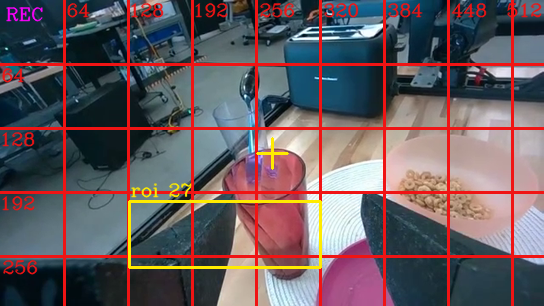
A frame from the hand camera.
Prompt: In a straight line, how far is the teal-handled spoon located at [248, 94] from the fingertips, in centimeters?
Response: 40.7

